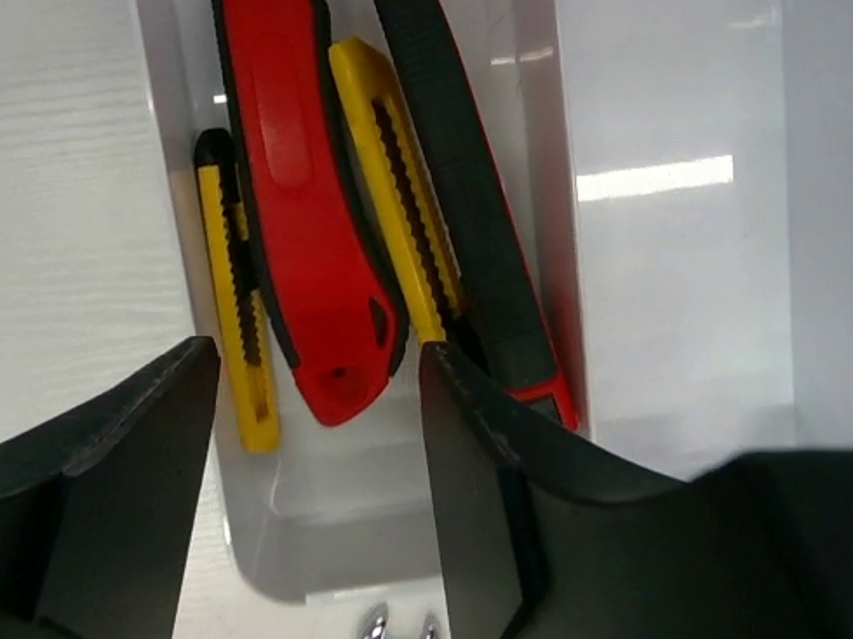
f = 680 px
If the goal is alignment with the larger yellow cutter at 387,180, is the correct sideways move for the gripper right or left?
right
For the red cutter at 298,195 to reach the location of the larger yellow cutter at 387,180, what distances along the camera's left/right, up/down and forward/back are needed? Answer in centimetres.
right 2.5, then up 0.4, then back 0.1
